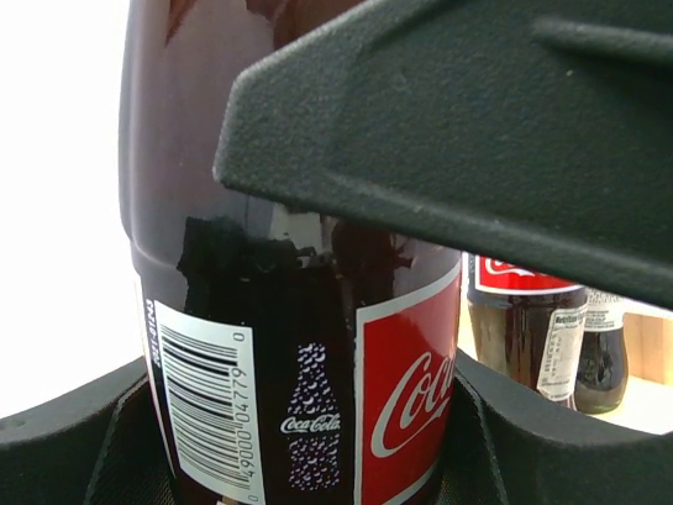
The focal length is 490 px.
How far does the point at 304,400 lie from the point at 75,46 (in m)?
0.434

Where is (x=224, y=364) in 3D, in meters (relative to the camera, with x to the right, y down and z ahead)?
(-0.017, 0.017, 0.072)

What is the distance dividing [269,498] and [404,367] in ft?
0.107

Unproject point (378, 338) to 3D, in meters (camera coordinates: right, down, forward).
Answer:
(0.006, 0.013, 0.073)

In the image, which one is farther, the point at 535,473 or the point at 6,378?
the point at 6,378

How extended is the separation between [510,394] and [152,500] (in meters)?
0.077

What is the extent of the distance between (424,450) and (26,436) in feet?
0.213

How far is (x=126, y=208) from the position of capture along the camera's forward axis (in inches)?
2.87

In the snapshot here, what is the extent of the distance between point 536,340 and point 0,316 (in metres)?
0.401

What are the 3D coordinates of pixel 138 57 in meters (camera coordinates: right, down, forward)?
(-0.026, -0.026, 0.065)

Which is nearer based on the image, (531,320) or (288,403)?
(288,403)

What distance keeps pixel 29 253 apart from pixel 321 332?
0.409m

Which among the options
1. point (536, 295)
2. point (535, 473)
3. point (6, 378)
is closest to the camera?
point (535, 473)

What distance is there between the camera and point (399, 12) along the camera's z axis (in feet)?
0.166

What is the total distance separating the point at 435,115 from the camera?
0.052 metres

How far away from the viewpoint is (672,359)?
350mm

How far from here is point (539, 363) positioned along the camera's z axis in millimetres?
239

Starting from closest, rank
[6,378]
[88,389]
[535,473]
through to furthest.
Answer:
[535,473], [88,389], [6,378]

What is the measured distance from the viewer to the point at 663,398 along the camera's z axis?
1.109 ft

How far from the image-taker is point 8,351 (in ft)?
1.276

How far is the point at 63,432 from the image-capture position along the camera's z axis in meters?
0.069

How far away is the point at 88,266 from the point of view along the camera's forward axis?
419mm

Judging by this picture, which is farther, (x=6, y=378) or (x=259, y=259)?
(x=6, y=378)
